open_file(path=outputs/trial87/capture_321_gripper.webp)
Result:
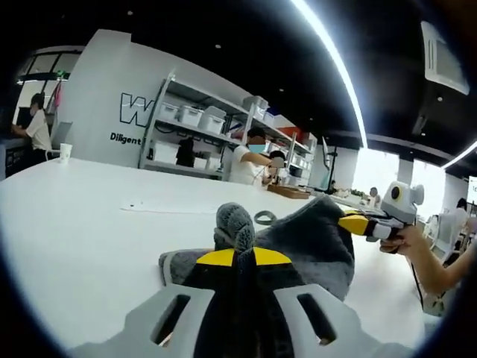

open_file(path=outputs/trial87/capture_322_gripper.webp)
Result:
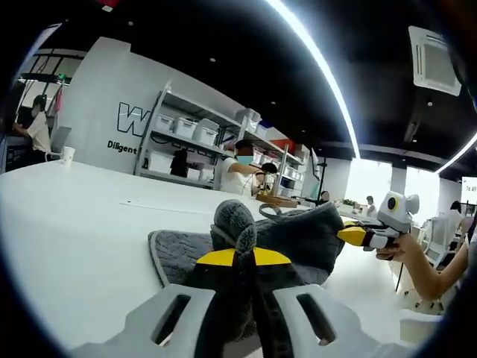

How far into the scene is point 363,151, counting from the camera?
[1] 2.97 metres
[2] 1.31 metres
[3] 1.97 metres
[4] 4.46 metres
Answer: 4
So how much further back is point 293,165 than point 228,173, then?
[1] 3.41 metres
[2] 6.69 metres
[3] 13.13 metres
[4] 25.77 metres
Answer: 1
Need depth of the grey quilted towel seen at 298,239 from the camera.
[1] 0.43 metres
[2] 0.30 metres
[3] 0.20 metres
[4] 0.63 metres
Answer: 3
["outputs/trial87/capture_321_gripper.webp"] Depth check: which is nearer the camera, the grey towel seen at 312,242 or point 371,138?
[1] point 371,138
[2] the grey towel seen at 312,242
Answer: 2
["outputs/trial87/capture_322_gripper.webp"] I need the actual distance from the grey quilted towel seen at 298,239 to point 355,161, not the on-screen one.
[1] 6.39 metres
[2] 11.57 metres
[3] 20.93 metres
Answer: 1
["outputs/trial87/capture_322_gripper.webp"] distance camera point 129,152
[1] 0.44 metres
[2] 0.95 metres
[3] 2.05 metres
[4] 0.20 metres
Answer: 3
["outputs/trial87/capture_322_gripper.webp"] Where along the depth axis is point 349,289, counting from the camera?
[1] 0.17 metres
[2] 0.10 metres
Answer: 1
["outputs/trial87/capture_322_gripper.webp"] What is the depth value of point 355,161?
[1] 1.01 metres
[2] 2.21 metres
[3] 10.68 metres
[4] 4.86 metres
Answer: 4
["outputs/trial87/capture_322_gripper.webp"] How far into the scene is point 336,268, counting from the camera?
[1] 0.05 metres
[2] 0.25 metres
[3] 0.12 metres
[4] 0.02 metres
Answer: 2
